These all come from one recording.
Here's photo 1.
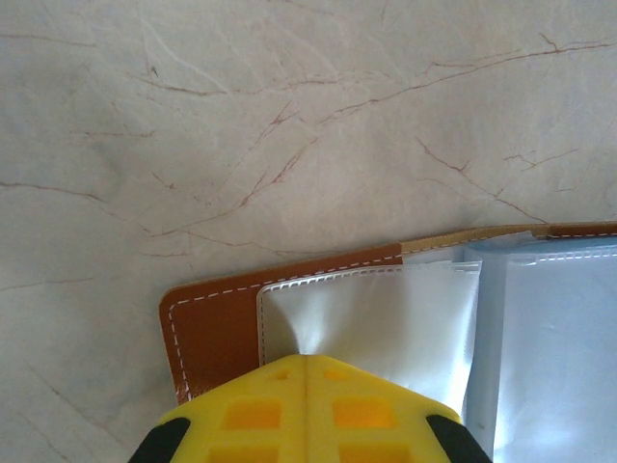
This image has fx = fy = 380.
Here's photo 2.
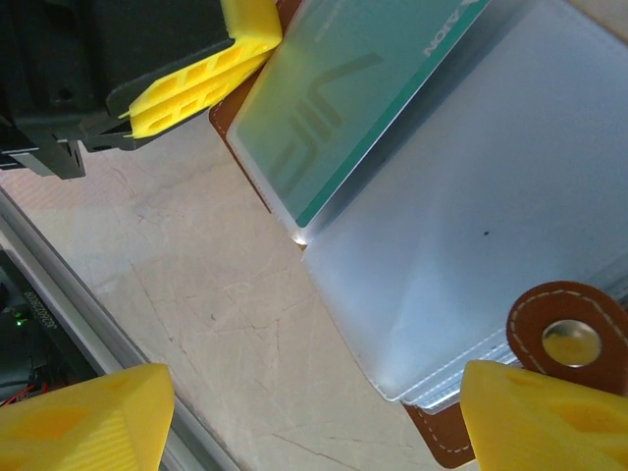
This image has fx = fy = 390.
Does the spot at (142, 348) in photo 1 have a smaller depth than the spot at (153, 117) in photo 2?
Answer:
yes
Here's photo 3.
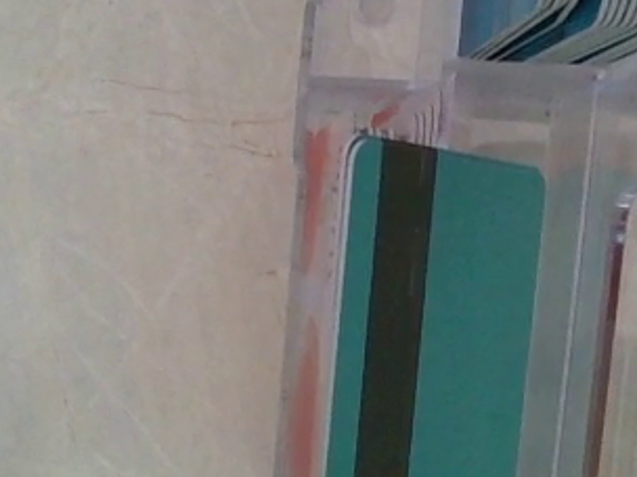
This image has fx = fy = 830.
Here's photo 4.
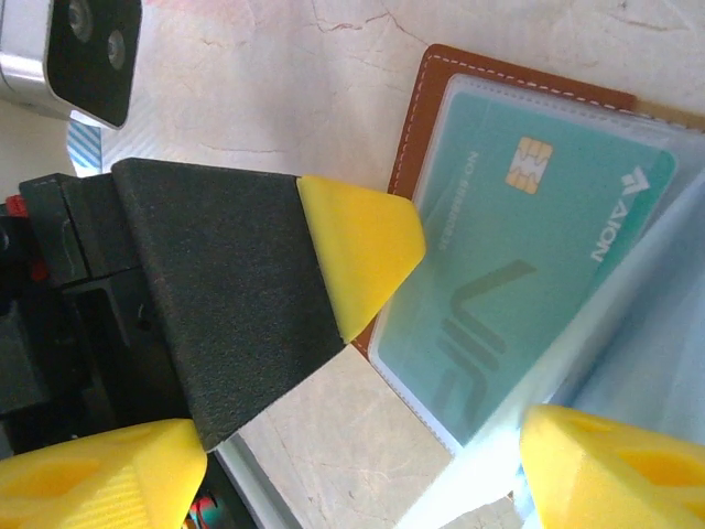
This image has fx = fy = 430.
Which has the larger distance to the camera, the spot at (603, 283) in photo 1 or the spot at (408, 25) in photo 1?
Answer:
the spot at (603, 283) in photo 1
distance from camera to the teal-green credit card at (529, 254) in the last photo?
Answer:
about 0.107 m
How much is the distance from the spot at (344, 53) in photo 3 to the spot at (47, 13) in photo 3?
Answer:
about 0.065 m
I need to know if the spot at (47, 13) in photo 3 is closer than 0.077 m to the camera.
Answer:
no
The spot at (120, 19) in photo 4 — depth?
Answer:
about 0.126 m
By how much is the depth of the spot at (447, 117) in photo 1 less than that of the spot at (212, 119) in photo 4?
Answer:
0.144 m
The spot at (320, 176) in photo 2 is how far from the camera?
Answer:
about 0.123 m
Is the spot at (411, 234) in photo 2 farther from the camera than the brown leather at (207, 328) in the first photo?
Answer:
yes
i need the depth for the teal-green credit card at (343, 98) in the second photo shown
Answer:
about 0.117 m
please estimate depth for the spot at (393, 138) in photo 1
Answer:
about 0.089 m
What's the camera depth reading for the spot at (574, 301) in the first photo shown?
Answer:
about 0.105 m
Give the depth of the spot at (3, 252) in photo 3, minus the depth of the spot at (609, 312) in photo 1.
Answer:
0.072 m
